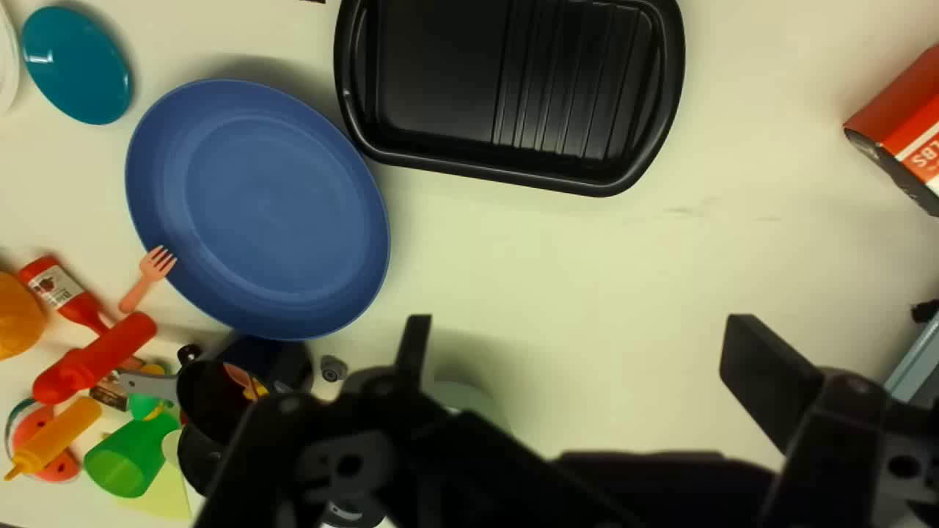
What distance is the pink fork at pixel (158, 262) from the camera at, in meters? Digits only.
0.518
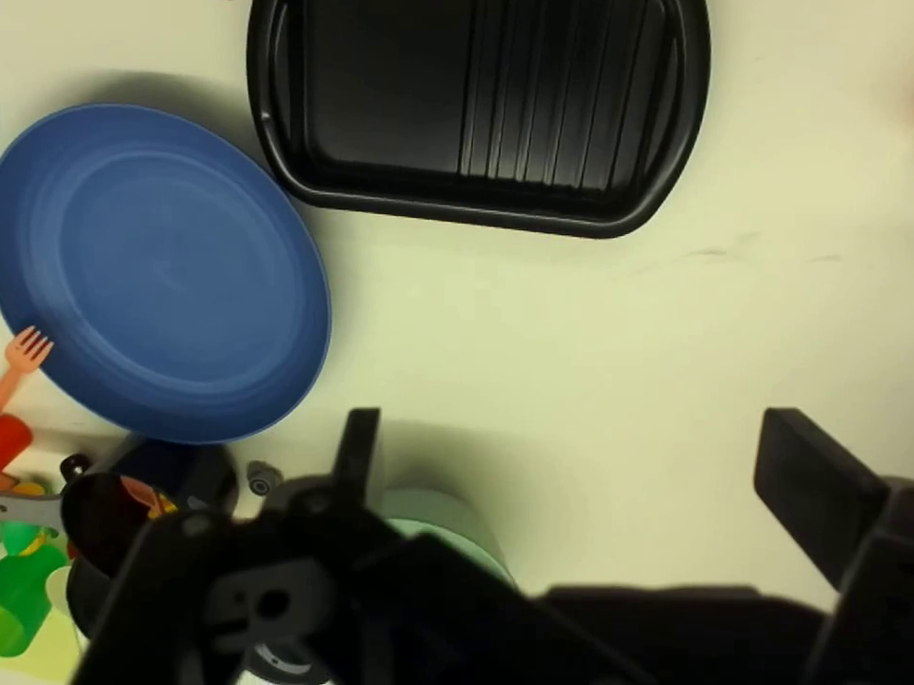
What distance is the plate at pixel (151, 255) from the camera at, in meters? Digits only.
0.498
